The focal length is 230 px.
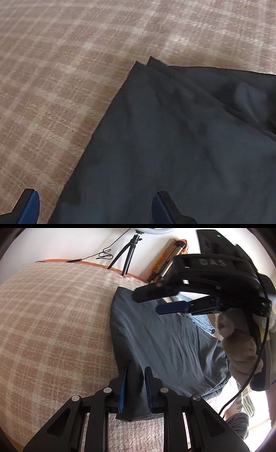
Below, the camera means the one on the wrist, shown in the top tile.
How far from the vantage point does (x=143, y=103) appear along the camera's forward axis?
20.5 cm

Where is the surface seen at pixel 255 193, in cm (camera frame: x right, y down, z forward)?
(9.4, 6.0, 15.7)

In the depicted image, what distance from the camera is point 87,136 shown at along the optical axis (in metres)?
0.216

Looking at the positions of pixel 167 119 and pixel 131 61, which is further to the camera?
pixel 131 61

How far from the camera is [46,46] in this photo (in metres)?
0.294

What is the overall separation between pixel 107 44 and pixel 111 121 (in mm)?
113

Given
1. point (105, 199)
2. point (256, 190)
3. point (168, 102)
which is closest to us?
point (256, 190)

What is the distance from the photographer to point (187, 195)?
0.170 metres

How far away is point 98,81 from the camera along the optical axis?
245mm

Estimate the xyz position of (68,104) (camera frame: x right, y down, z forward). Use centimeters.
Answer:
(-7.2, -0.8, 23.8)

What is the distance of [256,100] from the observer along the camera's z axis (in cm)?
18.1

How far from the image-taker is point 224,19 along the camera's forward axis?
0.265 m

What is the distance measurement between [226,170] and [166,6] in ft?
0.730

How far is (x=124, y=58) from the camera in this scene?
25.5 cm

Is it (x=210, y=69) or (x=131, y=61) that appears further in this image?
(x=131, y=61)

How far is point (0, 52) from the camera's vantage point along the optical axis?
318 millimetres

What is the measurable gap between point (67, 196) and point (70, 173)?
2.3 cm

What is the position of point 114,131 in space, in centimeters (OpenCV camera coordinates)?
(-2.1, 1.7, 20.2)

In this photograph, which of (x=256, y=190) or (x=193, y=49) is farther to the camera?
(x=193, y=49)

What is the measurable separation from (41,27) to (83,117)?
195 mm

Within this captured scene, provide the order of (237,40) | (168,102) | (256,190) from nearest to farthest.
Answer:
(256,190), (168,102), (237,40)

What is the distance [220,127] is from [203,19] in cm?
15.6

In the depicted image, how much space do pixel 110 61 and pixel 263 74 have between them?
16.3cm
